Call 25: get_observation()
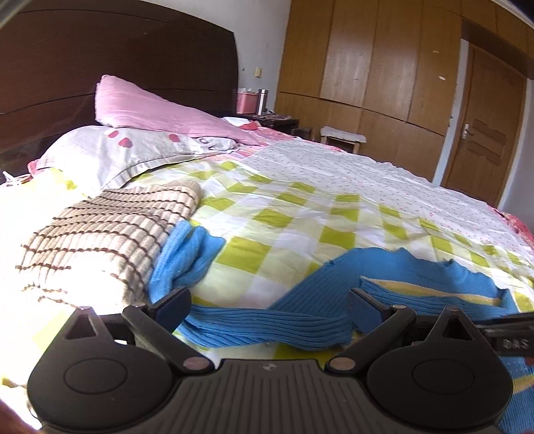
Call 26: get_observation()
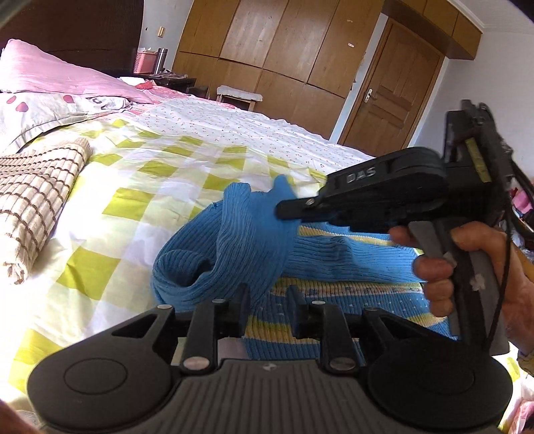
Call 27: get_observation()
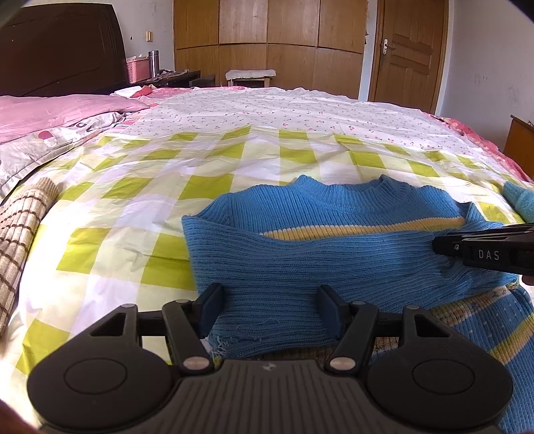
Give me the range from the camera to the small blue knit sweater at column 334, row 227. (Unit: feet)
0.8

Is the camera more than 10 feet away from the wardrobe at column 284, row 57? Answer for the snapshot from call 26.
nope

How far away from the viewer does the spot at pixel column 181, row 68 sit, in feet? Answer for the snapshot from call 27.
6.0

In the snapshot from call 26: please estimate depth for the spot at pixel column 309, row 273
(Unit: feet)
0.9

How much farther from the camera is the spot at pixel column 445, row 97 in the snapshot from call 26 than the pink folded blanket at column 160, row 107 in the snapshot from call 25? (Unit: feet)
4.7

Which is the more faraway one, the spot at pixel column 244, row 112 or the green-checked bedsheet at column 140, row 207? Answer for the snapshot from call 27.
spot at pixel column 244, row 112

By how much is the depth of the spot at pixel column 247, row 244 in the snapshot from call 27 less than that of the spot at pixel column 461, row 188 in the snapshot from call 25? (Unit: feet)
6.9

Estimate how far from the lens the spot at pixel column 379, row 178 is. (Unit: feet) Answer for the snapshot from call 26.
0.4

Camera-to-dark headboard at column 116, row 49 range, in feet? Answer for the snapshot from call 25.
1.9

